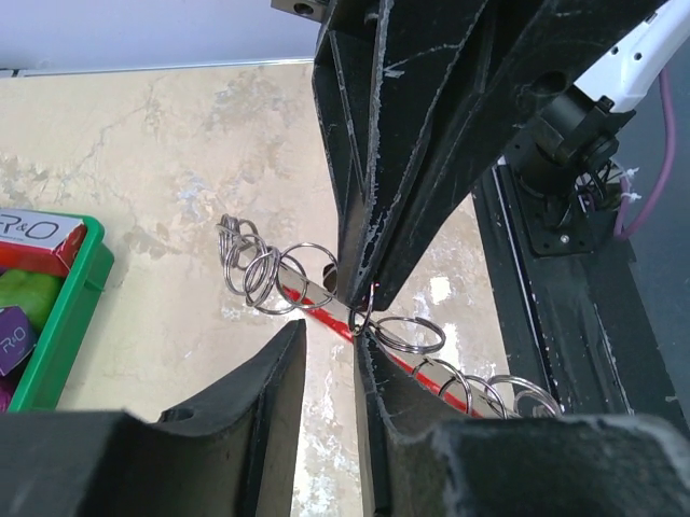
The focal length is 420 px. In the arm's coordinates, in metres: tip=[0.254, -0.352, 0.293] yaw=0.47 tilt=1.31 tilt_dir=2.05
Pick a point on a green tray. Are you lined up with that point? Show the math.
Green tray: at (39, 390)
Spot straight below the gripper: (354, 420)
Error right in the image ≈ -0.283 m
Error up in the image ≈ 0.021 m
Image right, in the arm's axes = (cos(yaw), sin(yaw)) = (cos(0.47), sin(0.47)) = (0.892, 0.453)
Image up, in the arm's axes = (-sin(yaw), cos(yaw)) = (-0.453, 0.892)
Move = error right × image right + error up × image up = -0.283 × (0.892, 0.453) + 0.021 × (-0.453, 0.892) = (-0.262, -0.109) m
Target = tip + move = (0.254, -0.352) + (-0.262, -0.109) = (-0.008, -0.461) m
Length of the move = √((-0.262)² + (-0.109)²) = 0.284 m
Lined up (within 0.02 m)? 0.284 ≥ 0.02, so no
